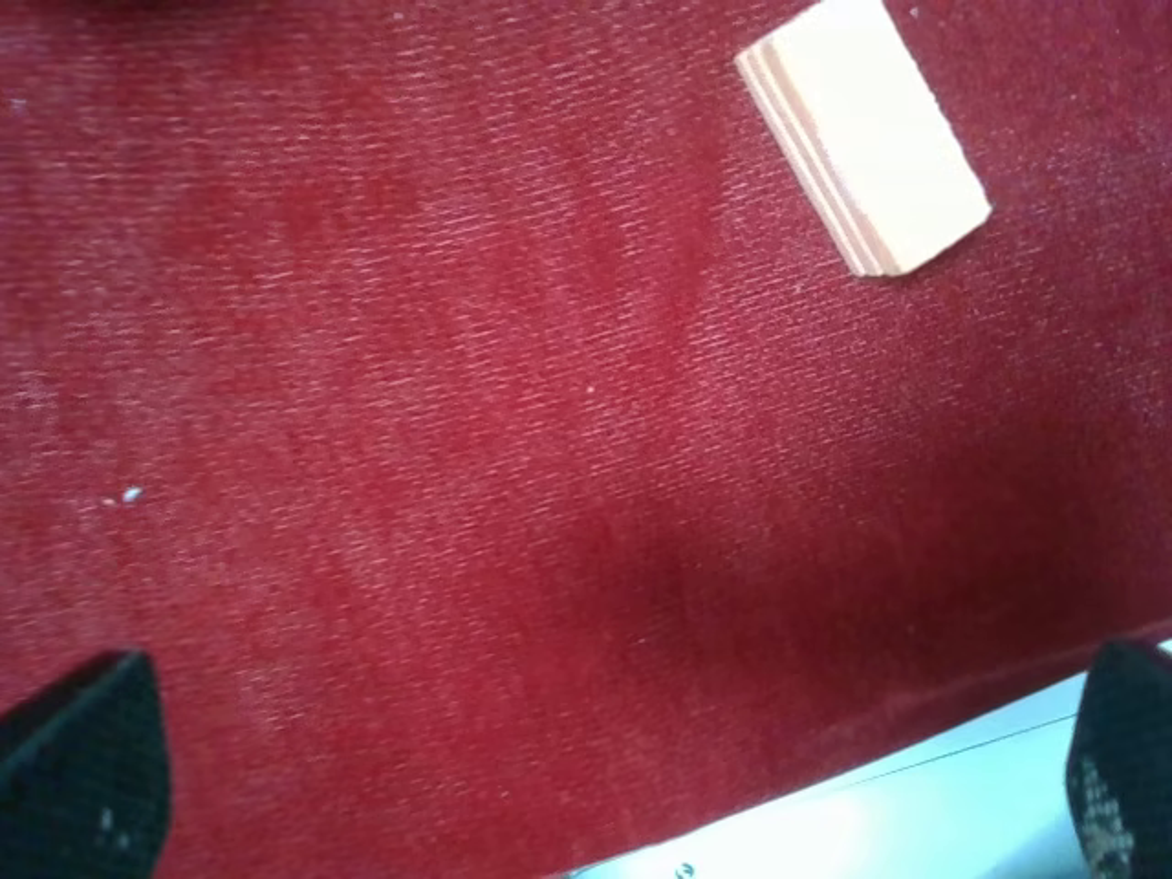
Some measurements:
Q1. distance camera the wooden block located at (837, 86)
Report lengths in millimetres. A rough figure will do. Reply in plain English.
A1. Maybe 257 millimetres.

